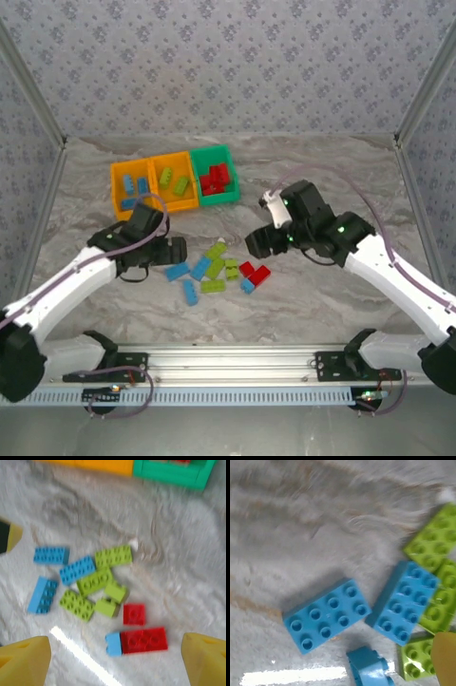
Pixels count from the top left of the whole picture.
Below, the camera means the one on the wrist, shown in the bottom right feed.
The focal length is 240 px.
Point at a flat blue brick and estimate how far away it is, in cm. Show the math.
Location: (327, 614)
Opposite edges: (291, 636), (362, 594)
Size in the image = √((362 − 291)² + (636 − 594)²) = 82 px
Actual size ≈ 6.3 cm
Depth = focal length × actual size / size in the image = 240 × 6.3 / 82 = 18.4 cm
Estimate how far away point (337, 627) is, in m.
0.184
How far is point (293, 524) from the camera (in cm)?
19.9
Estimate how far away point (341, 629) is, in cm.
18.4
